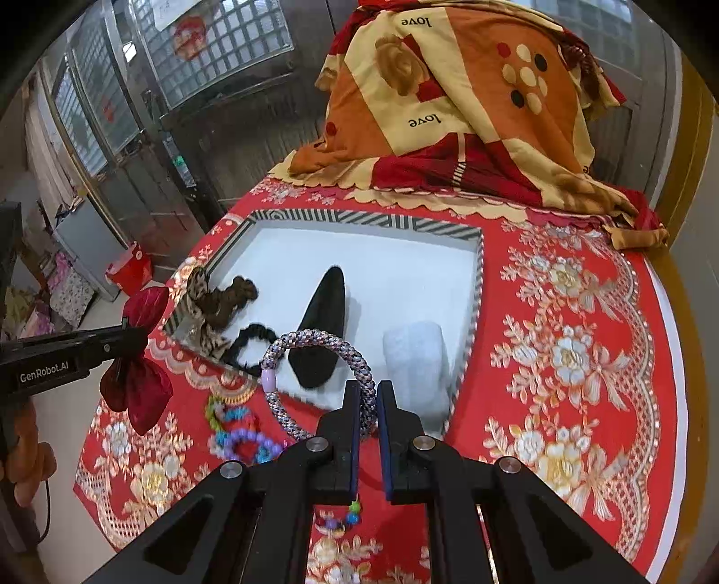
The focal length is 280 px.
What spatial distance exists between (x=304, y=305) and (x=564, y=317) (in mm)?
286

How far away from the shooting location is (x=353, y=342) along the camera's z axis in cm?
26.3

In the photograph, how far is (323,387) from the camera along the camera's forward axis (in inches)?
9.51

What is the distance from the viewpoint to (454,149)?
39.1 centimetres

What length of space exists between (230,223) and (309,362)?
1.188ft

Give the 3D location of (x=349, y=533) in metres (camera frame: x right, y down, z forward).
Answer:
(-0.010, 0.168, 0.168)

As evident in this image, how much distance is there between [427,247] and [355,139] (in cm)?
28.5

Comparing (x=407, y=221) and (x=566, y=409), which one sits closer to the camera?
(x=566, y=409)

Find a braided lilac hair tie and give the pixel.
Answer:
[310,355]

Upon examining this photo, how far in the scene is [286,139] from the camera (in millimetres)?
707

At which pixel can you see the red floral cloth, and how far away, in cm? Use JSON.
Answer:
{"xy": [562, 360], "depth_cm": 21.4}

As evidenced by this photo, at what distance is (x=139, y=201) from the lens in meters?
1.228

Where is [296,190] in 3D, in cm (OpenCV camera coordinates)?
(-12.5, -24.3, 47.4)

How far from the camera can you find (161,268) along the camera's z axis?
6.276 ft

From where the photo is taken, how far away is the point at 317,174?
465 millimetres

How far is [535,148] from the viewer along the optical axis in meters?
0.322

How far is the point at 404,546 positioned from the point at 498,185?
0.464 metres

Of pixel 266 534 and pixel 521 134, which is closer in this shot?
pixel 266 534

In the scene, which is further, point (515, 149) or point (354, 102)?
point (354, 102)
